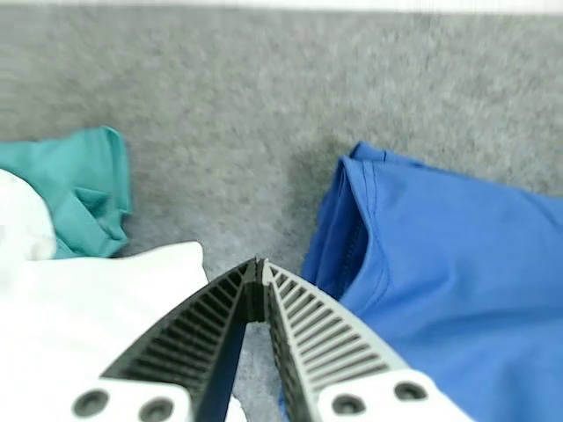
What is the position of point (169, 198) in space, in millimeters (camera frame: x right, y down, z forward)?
(-64, -6, 242)

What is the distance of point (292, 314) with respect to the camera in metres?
0.10

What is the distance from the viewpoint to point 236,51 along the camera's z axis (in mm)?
259

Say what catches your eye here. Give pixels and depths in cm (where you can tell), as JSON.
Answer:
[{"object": "grey table", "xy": [219, 105], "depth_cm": 25.2}, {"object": "teal shirt", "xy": [75, 185], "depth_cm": 23.8}, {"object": "rumpled white shirt", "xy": [79, 316]}]

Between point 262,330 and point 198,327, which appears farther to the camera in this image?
point 262,330

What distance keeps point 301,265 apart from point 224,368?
0.14 m

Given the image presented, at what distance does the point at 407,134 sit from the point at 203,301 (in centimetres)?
17.8

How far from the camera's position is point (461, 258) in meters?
0.22

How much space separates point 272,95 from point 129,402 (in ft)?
0.69

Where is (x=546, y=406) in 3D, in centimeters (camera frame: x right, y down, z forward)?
(13.8, 10.1, 20.2)

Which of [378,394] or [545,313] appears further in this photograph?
[545,313]

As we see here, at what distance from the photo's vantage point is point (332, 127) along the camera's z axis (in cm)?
24.4

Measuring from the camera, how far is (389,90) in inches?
9.69

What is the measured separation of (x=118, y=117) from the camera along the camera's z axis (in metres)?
0.25

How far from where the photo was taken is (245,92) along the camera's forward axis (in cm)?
25.3

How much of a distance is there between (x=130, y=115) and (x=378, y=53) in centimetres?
16.1

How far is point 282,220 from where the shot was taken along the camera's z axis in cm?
23.5
